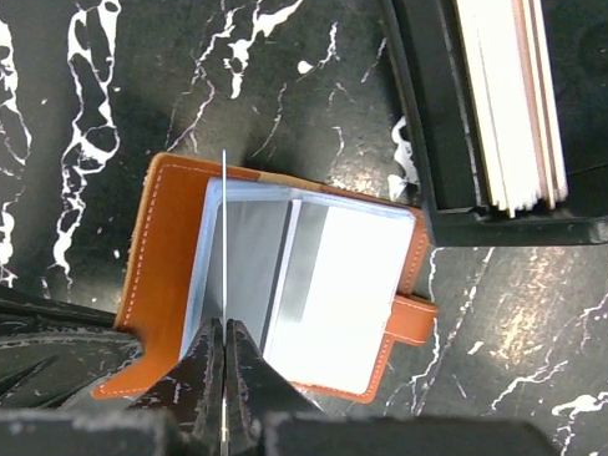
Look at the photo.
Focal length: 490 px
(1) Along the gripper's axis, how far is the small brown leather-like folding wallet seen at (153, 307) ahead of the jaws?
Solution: ~2.8 centimeters
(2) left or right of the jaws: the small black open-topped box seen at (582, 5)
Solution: Right
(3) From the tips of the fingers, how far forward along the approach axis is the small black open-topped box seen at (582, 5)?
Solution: ~13.9 centimeters
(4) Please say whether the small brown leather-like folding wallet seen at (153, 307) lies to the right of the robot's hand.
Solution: No
